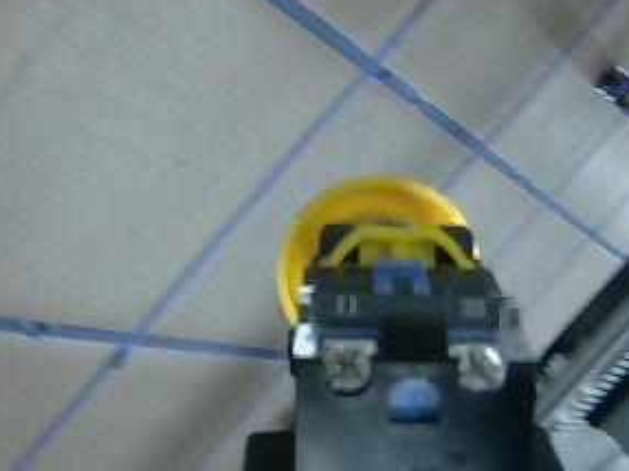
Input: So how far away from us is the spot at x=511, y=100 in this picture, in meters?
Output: 0.836 m
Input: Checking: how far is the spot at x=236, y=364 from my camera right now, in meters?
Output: 0.825 m
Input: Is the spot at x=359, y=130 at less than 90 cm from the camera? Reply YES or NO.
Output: YES
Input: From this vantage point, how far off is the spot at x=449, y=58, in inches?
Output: 28.2 in
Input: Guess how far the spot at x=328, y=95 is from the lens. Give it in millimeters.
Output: 644 mm
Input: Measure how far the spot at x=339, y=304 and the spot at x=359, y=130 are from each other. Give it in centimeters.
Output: 57.3 cm
